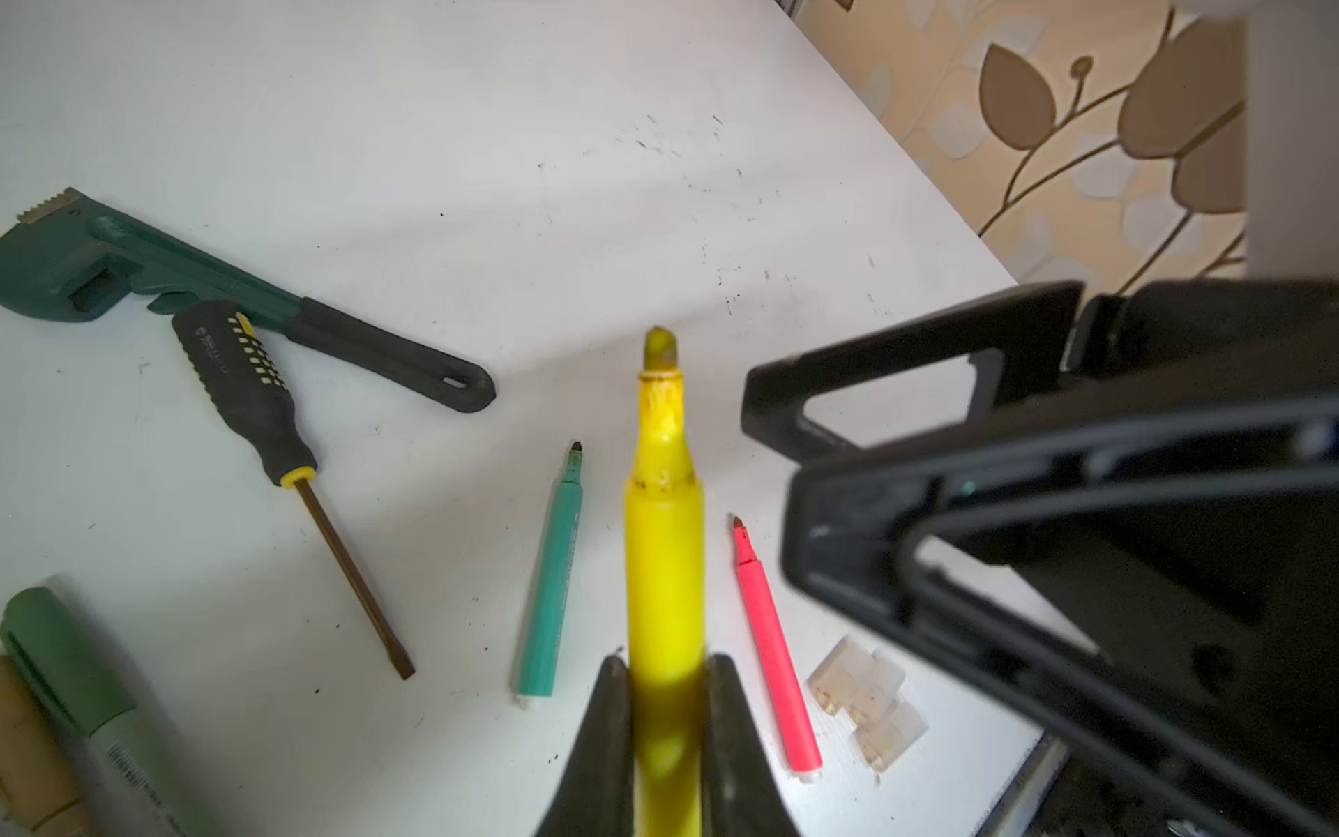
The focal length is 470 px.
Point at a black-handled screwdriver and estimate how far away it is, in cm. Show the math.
Pixel: (234, 367)
Endpoints: (198, 303), (408, 677)
Span in the image = √((408 − 198)² + (677 − 303)²) = 429 px
Real span ≈ 18.7 cm
Distance from the camera = focal length × real span / span in the image = 470 × 18.7 / 429 = 20.5 cm
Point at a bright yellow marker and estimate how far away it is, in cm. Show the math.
Pixel: (662, 498)
Endpoints: (627, 582), (703, 581)
Span in the image = √((703 − 627)² + (582 − 581)²) = 76 px
Real span ≈ 1.3 cm
Distance from the camera = focal length × real span / span in the image = 470 × 1.3 / 76 = 8.0 cm
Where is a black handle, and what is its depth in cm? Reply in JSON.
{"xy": [439, 376], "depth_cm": 24.9}
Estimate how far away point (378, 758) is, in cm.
18.8
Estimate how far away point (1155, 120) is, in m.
0.415
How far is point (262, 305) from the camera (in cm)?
23.8
